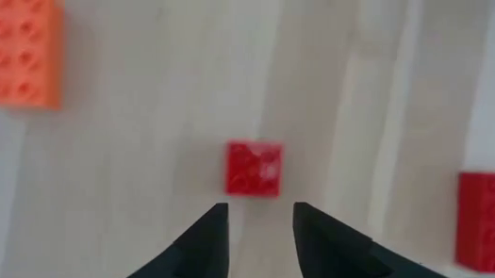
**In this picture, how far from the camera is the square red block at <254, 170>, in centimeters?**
17.7 cm

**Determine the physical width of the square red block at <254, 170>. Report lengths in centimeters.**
3.2 cm

